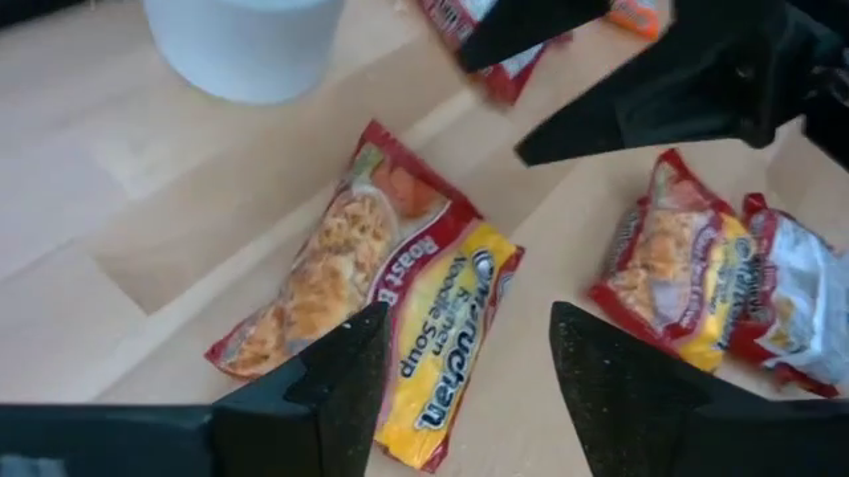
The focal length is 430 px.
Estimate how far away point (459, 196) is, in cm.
24.1
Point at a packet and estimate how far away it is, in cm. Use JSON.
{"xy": [670, 290], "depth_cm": 28.0}
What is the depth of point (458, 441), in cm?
23.2
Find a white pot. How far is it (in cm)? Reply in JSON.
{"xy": [246, 47], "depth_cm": 19.4}
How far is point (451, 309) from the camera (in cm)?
21.4
